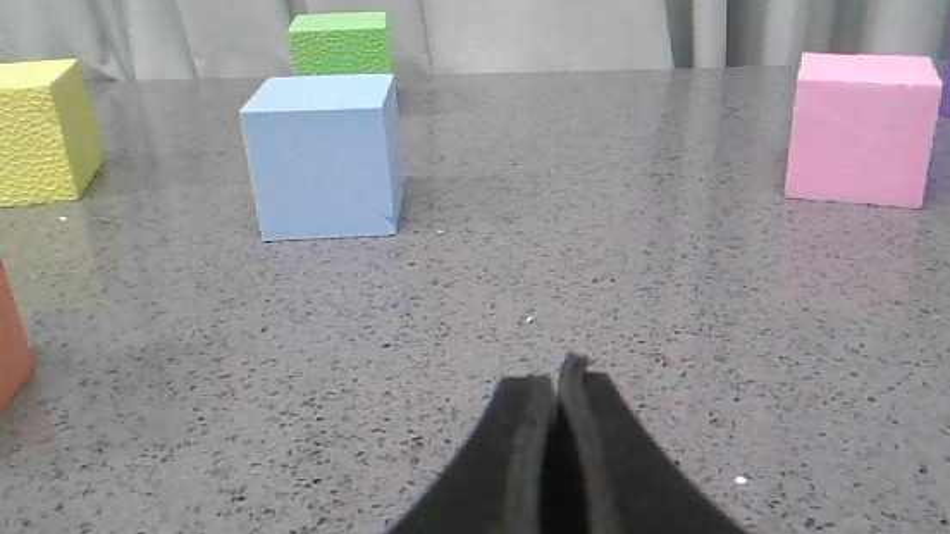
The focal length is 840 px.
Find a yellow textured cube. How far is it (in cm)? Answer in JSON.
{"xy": [52, 150], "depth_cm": 42.5}
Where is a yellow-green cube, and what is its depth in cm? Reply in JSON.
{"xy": [331, 43], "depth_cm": 53.6}
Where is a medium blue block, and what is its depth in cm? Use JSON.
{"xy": [319, 133], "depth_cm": 36.5}
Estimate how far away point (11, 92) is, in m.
0.410
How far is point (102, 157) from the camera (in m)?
0.489
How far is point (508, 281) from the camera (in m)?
0.344
